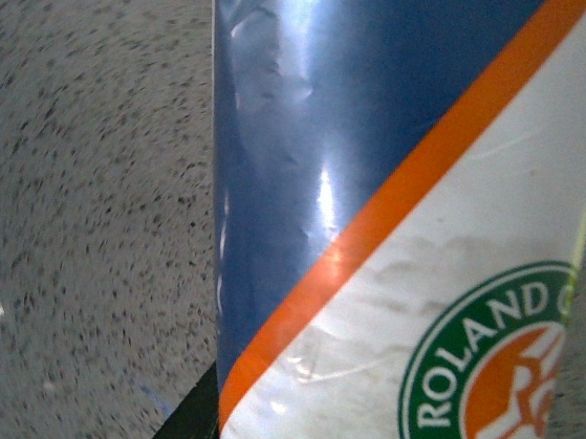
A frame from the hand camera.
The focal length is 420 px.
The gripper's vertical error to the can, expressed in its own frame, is 5.5 cm up.
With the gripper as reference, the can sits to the right.
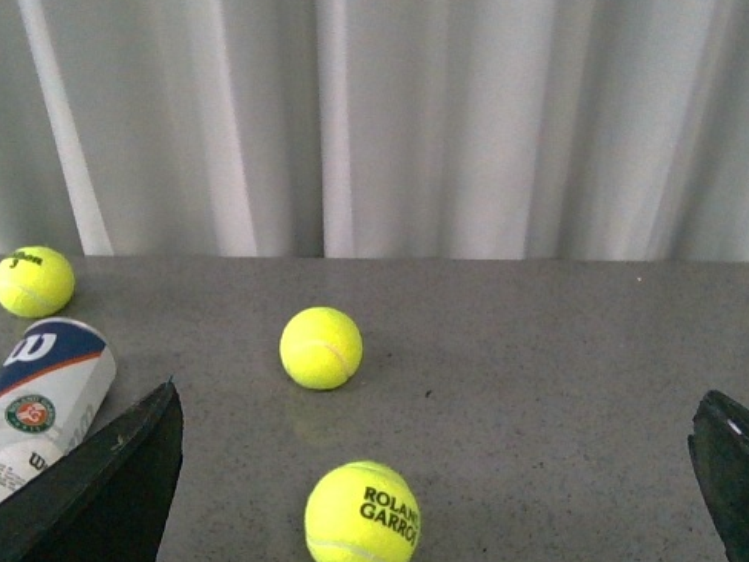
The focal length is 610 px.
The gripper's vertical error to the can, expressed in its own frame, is 21.3 cm down.
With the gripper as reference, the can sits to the left.
